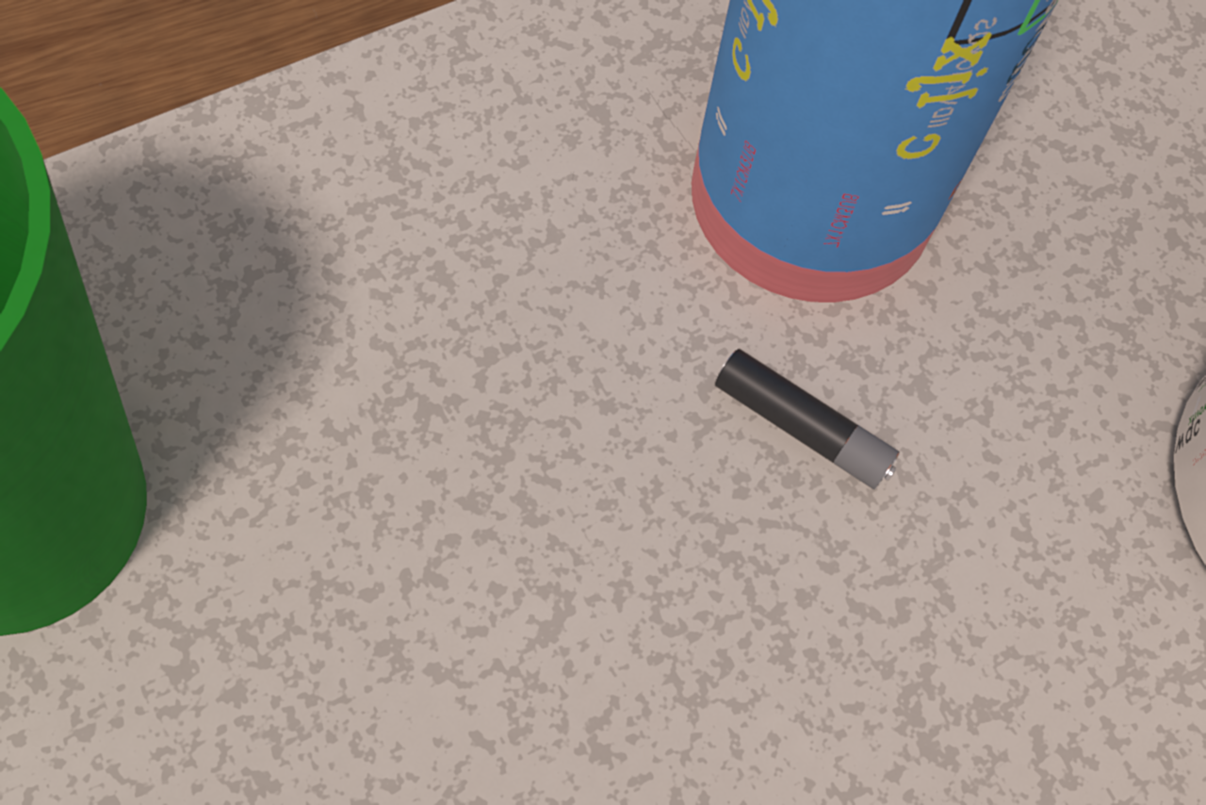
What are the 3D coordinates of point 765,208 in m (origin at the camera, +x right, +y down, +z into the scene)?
(0.036, -0.043, 0.310)

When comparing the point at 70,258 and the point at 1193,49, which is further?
the point at 1193,49

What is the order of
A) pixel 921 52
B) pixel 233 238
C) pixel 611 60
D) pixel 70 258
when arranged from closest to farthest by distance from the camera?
pixel 70 258, pixel 921 52, pixel 233 238, pixel 611 60

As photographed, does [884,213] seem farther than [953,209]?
No

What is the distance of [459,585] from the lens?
301 millimetres

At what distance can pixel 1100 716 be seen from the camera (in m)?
0.299

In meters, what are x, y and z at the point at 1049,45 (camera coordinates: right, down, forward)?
(0.120, -0.096, 0.374)

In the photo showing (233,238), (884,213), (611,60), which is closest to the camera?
(884,213)

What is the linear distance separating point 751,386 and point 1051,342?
78 mm

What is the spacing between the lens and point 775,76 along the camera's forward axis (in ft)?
0.899

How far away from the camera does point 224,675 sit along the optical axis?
29.0 cm

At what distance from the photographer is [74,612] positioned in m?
0.293

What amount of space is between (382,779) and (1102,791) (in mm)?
151

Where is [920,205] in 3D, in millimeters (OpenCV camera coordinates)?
(69, -43, 303)

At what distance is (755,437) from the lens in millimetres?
320

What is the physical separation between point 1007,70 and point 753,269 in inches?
3.33

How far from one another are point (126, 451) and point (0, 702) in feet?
0.198

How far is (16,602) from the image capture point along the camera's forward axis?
268 millimetres

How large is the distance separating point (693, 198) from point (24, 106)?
1.084 meters

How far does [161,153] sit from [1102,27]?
251mm

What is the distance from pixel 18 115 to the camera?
0.210 meters

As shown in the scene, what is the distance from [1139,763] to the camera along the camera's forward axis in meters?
0.295

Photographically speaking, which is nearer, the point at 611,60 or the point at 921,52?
the point at 921,52
